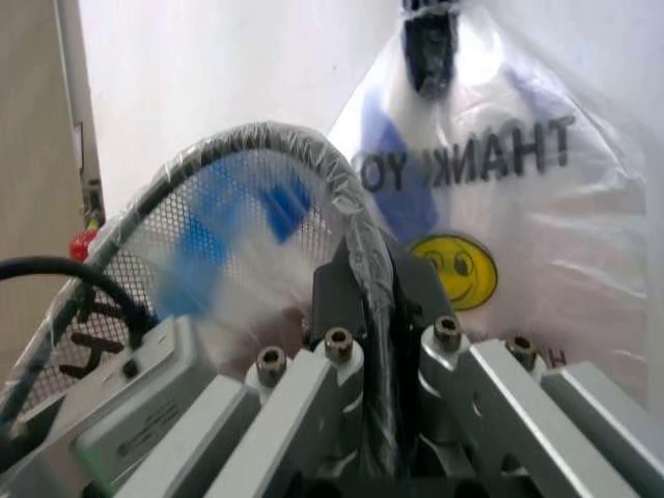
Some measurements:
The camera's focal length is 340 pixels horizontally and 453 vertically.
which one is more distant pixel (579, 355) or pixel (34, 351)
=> pixel (579, 355)
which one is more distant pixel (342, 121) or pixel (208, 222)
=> pixel (342, 121)
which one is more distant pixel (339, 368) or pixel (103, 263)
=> pixel (103, 263)
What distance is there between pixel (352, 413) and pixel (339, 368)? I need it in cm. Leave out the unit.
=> 0.9
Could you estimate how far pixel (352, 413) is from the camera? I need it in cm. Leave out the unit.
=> 8.6
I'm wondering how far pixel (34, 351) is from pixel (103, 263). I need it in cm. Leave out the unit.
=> 4.8
